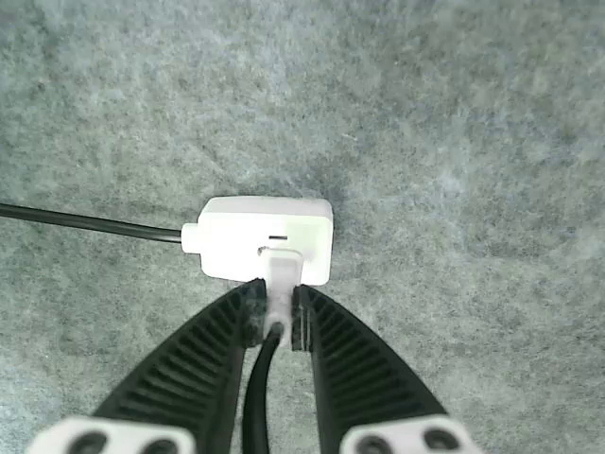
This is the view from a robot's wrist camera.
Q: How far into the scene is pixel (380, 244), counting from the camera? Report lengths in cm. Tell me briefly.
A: The depth of pixel (380, 244) is 17.5 cm.
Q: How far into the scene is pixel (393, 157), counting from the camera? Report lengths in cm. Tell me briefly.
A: The depth of pixel (393, 157) is 15.9 cm.
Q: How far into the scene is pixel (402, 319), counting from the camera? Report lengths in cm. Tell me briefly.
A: The depth of pixel (402, 319) is 19.0 cm.
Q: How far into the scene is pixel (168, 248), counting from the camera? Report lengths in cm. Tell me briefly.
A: The depth of pixel (168, 248) is 17.6 cm.
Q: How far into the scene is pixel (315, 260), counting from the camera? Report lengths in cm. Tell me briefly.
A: The depth of pixel (315, 260) is 16.1 cm.
